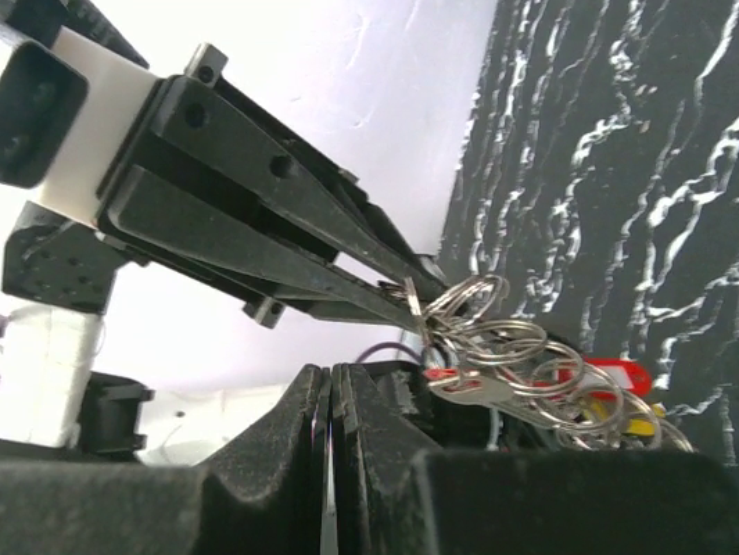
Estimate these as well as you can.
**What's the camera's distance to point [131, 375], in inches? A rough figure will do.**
30 in.

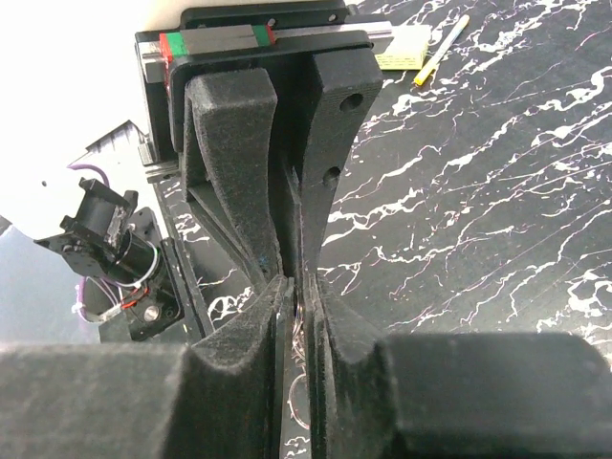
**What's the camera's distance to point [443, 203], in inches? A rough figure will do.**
16 in.

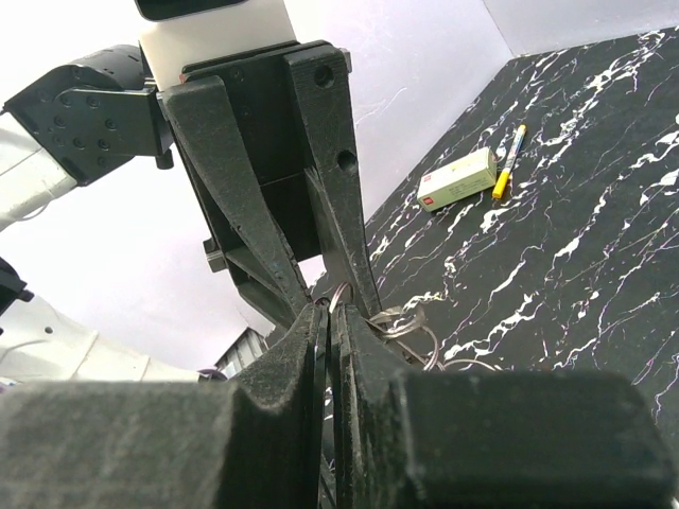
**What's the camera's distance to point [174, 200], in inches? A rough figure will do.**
27 in.

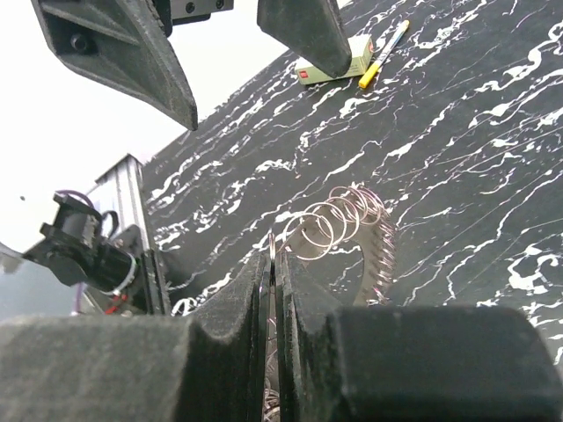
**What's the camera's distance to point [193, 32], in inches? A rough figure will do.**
24 in.

